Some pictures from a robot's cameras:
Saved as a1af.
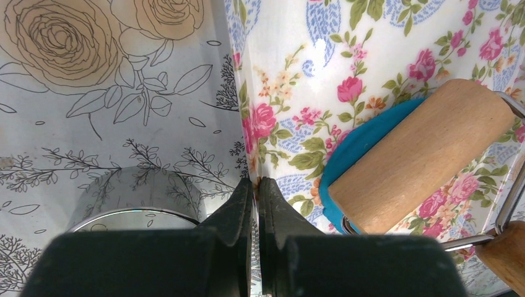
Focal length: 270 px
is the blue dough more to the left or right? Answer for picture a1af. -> right
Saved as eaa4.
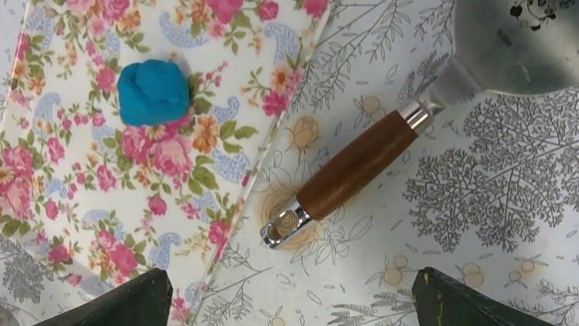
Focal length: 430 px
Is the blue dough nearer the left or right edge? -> left
